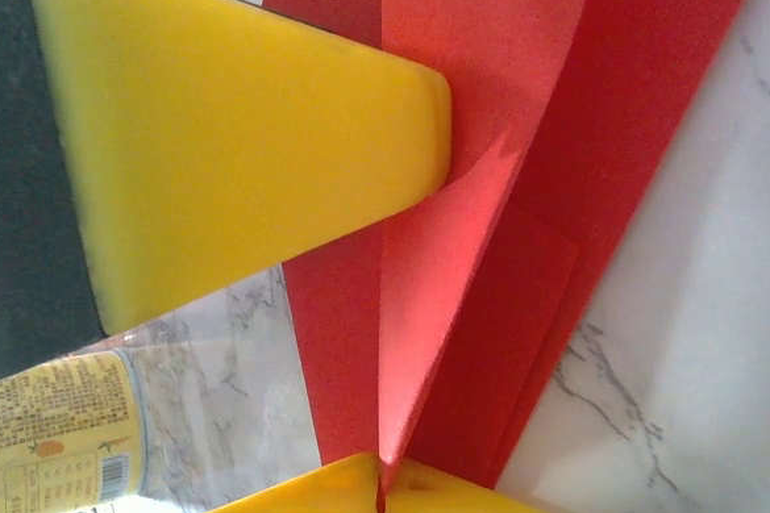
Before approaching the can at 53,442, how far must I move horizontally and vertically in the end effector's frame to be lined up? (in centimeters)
Left: 14.0 cm, down: 8.0 cm.
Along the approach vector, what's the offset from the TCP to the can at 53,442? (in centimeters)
Approx. 9.8 cm.
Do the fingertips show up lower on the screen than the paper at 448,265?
Yes.
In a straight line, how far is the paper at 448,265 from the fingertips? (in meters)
Approx. 0.045 m.
